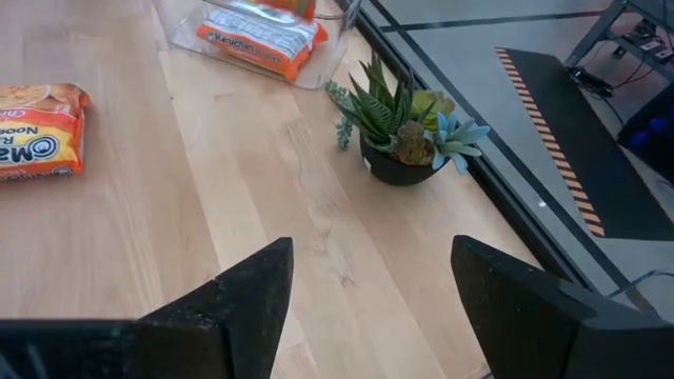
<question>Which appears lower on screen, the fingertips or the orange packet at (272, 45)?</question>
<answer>The fingertips are lower in the picture.</answer>
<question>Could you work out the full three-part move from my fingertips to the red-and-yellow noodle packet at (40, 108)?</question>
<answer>It's 286 millimeters to the left, 18 millimeters up and 222 millimeters forward.</answer>
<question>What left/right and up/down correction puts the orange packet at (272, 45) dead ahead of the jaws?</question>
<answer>Shift 95 millimeters to the left and 77 millimeters up.</answer>
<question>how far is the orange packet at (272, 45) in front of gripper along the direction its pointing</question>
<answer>367 millimeters in the pointing direction.</answer>
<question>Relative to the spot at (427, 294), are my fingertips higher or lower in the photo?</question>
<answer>The fingertips are higher in the photo.</answer>
